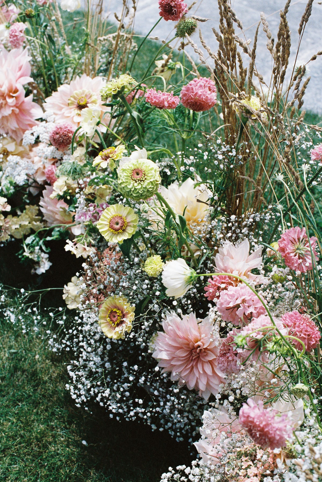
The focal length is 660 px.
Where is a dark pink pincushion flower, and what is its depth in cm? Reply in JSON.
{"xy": [264, 425], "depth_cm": 82.3}
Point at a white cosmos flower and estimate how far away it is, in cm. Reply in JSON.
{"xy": [177, 277], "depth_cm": 96.4}
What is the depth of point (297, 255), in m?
1.009
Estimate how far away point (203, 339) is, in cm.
111.8
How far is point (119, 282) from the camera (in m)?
1.288
